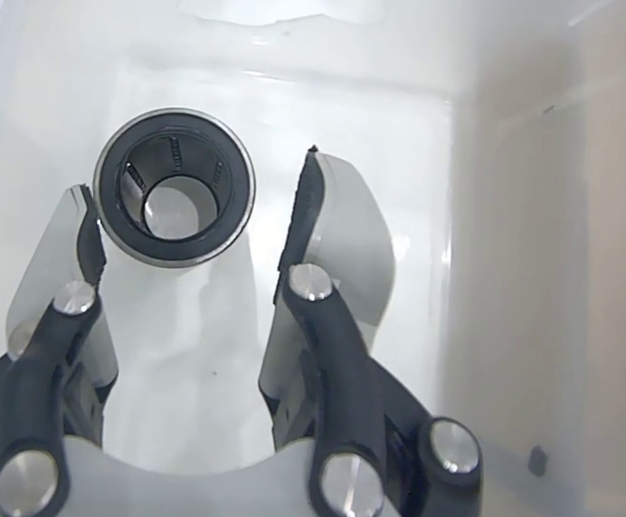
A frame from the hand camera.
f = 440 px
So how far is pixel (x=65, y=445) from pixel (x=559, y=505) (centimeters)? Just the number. 15.5
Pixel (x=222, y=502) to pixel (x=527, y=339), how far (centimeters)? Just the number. 14.6
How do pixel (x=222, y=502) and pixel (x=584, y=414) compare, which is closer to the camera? pixel (x=222, y=502)
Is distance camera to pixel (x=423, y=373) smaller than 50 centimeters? yep
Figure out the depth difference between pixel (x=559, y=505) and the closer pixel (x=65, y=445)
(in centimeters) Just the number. 9.7
